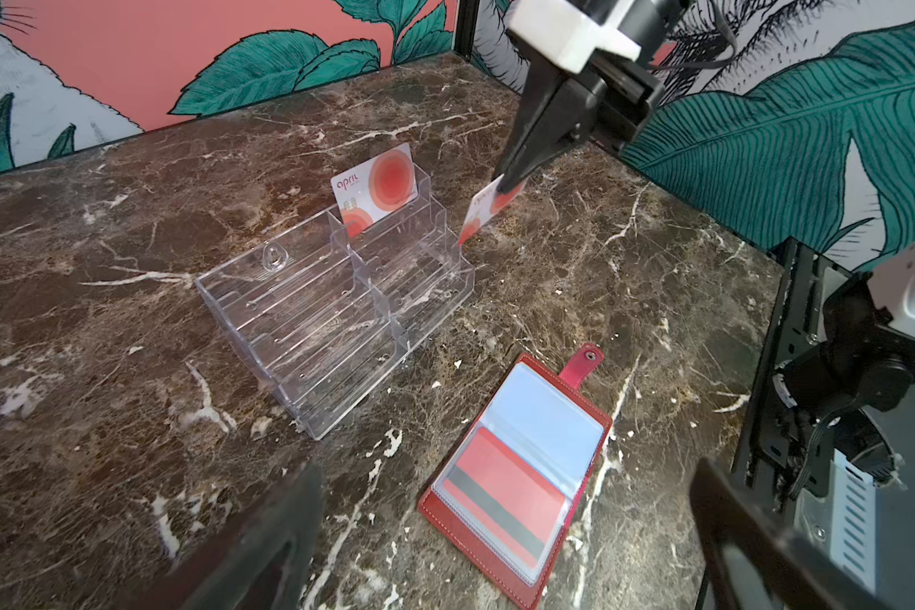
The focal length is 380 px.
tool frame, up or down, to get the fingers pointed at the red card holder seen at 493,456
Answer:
Down
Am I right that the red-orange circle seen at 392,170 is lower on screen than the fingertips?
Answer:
No
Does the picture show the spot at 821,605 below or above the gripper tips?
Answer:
Below
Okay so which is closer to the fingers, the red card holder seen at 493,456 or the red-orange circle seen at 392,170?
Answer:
The red card holder
